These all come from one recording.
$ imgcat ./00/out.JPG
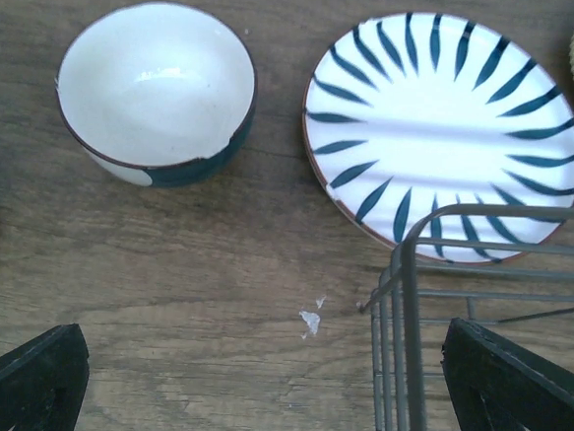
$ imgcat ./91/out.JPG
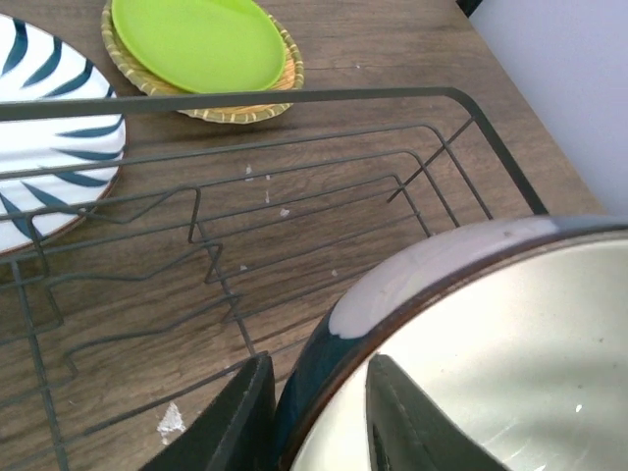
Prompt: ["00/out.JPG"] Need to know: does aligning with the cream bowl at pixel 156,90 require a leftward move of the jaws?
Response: Yes

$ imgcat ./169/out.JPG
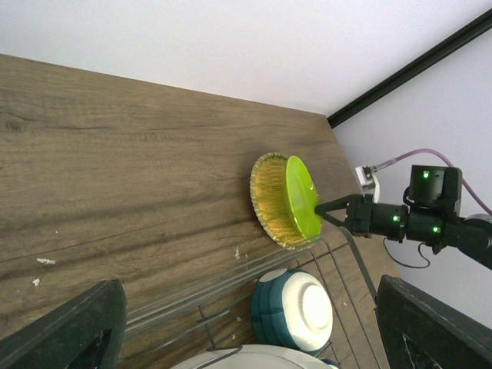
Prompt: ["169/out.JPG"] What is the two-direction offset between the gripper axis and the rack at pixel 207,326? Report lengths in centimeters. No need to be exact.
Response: 5 cm to the left, then 22 cm down

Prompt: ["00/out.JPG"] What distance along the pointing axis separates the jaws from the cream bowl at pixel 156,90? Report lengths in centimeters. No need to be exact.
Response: 21 cm

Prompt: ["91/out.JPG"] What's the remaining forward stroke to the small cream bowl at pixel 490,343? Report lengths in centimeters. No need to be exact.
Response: 2 cm

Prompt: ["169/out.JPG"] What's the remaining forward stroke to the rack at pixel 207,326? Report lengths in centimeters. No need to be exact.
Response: 18 cm

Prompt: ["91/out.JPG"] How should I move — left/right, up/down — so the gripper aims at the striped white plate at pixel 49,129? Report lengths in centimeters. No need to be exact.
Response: 19 cm to the left, then 3 cm up

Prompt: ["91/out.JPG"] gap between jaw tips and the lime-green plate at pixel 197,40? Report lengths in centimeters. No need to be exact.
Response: 35 cm

